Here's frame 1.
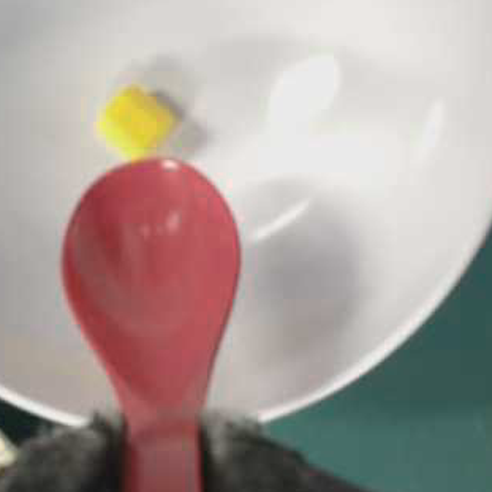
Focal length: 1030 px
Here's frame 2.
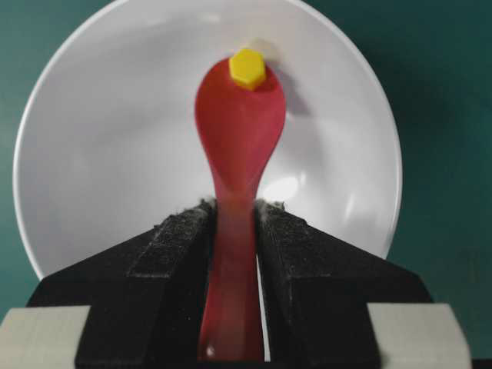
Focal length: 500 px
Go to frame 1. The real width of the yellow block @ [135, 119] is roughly 1.5 centimetres.
